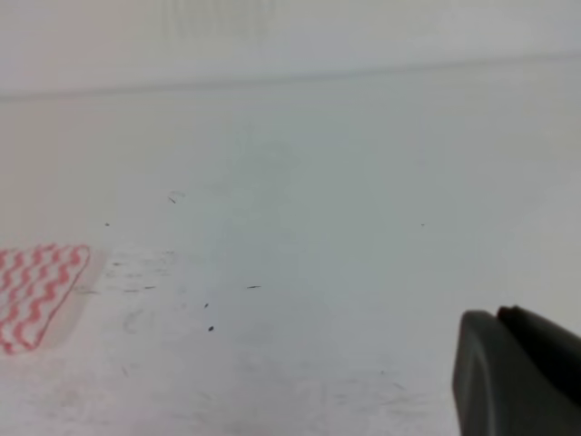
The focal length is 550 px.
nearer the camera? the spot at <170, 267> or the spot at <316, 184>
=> The spot at <170, 267>
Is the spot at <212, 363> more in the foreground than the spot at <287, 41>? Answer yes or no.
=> Yes
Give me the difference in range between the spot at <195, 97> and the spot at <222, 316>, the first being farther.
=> 31.3 centimetres
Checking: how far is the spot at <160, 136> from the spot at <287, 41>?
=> 21.2 centimetres
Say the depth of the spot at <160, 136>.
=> 57.6 centimetres
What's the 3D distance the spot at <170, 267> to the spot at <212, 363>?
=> 9.4 centimetres
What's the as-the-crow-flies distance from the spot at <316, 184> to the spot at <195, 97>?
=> 26.1 centimetres
